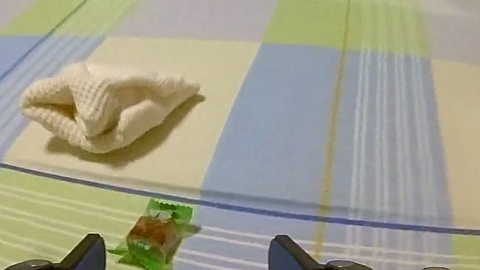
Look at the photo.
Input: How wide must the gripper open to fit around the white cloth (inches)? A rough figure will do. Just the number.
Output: 2
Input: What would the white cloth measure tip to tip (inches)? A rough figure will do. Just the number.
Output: 4
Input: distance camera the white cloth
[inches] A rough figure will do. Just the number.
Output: 10
